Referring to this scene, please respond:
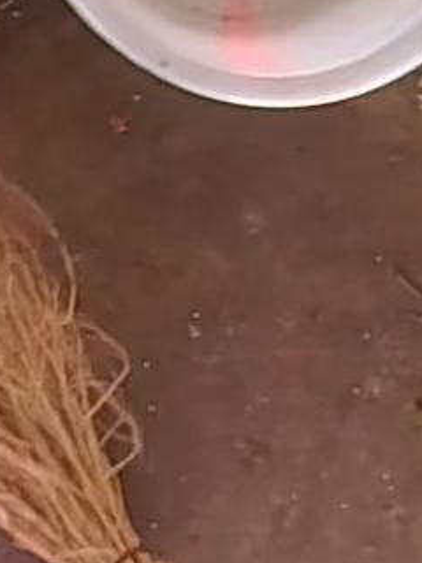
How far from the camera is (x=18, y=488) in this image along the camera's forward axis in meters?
0.603

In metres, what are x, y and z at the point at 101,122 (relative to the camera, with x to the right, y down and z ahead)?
(-0.104, -0.151, 0.983)

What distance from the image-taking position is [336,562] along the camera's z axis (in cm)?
105.1

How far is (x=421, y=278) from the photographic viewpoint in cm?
106.5

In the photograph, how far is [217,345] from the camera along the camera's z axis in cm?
101.8

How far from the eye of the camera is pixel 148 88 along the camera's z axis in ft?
3.216

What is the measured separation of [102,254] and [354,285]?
0.250 metres

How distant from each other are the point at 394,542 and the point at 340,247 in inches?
11.48

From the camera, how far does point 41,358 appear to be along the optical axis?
68.0 centimetres

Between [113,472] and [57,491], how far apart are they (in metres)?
0.037

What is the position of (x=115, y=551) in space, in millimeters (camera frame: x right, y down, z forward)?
(-51, 142, 570)

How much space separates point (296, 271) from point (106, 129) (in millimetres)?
230

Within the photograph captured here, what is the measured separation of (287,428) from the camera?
3.410ft

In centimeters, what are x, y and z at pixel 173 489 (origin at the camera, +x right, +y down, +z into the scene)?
(-3.7, 19.5, 101.5)

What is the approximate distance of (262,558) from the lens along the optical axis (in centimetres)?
103.7

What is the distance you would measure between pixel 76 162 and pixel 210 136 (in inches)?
5.10

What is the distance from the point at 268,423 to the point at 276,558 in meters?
0.128

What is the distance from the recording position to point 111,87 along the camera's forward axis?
97.9cm
